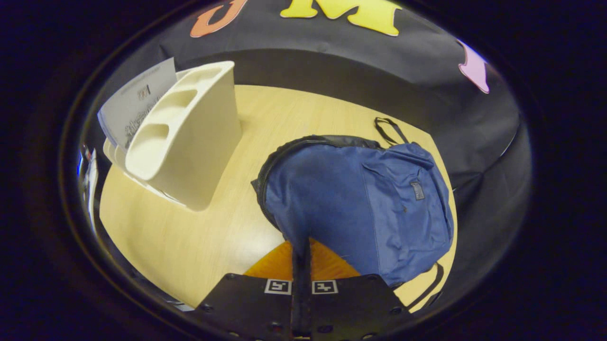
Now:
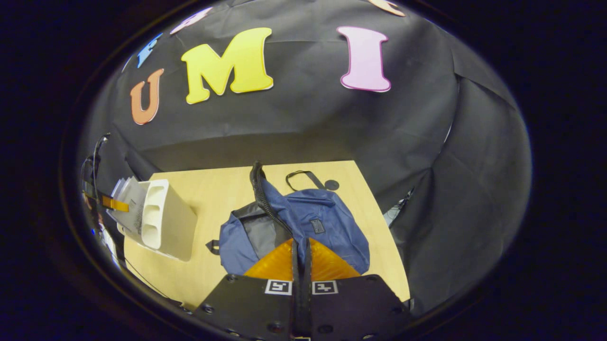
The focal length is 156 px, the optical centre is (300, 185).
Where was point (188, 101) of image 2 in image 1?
[283, 14]
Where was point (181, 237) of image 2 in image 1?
[219, 150]
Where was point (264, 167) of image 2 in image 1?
[347, 103]
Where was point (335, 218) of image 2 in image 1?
[433, 184]
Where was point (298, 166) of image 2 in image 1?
[382, 115]
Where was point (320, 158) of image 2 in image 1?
[403, 118]
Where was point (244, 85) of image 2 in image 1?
[365, 21]
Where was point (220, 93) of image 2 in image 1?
[331, 17]
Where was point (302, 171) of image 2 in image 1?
[389, 121]
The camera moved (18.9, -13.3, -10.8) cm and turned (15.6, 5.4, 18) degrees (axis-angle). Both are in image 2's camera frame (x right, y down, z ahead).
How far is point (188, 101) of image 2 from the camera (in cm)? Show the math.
Same point in image 1: (283, 14)
Lens distortion: too large to triangulate
Depth ≈ 41.2 cm
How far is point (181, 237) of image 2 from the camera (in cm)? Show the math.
Same point in image 1: (219, 150)
Lens distortion: too large to triangulate
Depth ≈ 35.0 cm
